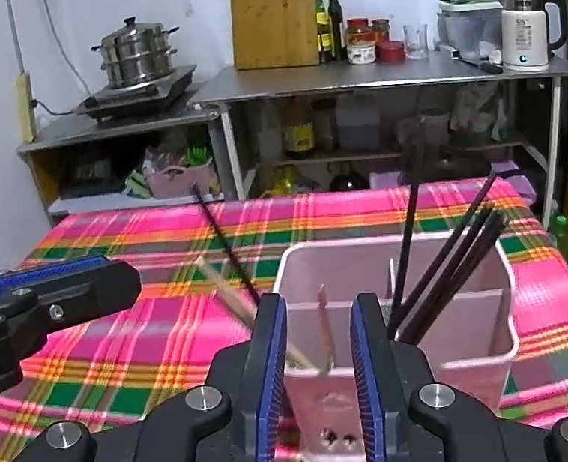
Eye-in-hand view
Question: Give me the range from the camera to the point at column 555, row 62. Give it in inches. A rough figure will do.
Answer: 46

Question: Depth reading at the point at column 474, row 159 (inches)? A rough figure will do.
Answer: 56

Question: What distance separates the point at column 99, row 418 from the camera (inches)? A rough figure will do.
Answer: 15

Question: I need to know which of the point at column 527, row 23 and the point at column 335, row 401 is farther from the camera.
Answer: point at column 527, row 23

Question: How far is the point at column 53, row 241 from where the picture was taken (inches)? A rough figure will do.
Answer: 28

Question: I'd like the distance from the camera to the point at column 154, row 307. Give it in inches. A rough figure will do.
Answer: 21

